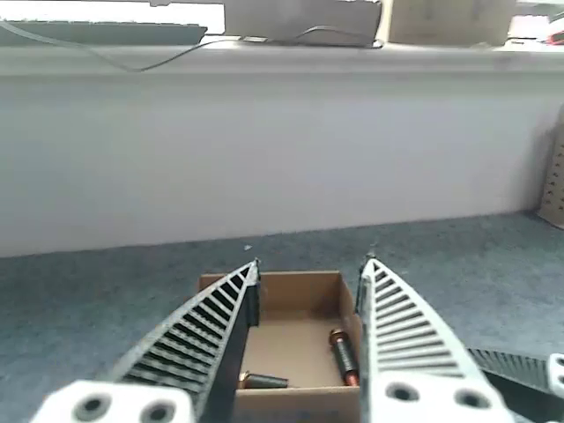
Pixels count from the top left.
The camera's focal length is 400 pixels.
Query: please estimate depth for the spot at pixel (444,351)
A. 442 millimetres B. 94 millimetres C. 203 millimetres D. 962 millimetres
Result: B.
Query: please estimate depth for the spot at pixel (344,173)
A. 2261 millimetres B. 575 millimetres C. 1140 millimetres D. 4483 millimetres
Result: B.
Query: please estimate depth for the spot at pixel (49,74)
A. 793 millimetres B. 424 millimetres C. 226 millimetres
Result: B.
